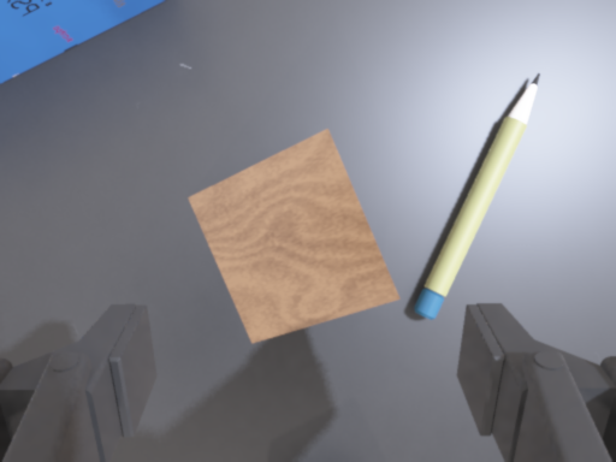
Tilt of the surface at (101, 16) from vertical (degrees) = 0
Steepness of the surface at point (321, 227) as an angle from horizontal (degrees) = 32
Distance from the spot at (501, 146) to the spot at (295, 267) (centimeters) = 7.8
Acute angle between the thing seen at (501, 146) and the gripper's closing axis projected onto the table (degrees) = 64
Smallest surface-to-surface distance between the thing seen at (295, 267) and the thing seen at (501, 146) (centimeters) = 1.3
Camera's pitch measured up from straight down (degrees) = 5
